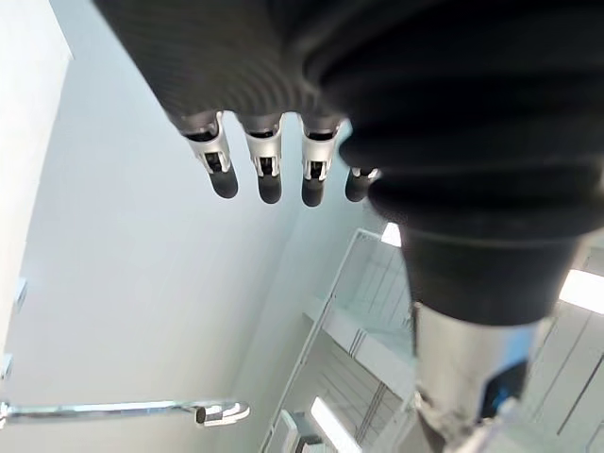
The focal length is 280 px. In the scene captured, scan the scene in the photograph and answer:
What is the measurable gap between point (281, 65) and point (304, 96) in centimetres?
1.0

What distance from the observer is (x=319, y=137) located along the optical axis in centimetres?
14.2

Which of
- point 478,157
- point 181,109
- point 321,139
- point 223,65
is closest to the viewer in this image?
point 478,157

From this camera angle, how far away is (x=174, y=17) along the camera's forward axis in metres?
0.06

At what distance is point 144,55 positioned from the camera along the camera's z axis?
70 millimetres

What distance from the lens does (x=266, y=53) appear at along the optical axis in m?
0.06

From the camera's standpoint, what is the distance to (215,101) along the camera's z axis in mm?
82

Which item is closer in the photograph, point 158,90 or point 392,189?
point 392,189

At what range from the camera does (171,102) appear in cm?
8.7

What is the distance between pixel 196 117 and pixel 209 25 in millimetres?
48

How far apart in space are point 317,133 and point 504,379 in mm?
116

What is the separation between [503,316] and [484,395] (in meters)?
0.02

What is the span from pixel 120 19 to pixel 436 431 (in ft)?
0.42

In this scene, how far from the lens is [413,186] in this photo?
0.189 feet

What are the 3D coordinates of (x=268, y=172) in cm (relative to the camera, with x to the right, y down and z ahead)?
(-2.5, -3.6, 16.4)

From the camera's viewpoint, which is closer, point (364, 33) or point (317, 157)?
point (364, 33)

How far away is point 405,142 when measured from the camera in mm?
52

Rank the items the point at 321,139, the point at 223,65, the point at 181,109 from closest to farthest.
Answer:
the point at 223,65, the point at 181,109, the point at 321,139

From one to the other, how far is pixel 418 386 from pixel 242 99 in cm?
10.5

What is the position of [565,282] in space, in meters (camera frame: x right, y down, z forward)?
(0.056, 0.011, 0.063)

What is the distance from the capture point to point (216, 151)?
0.14 meters

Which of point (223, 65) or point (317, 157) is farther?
point (317, 157)

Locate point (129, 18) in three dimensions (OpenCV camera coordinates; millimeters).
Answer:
(-39, -46, 61)
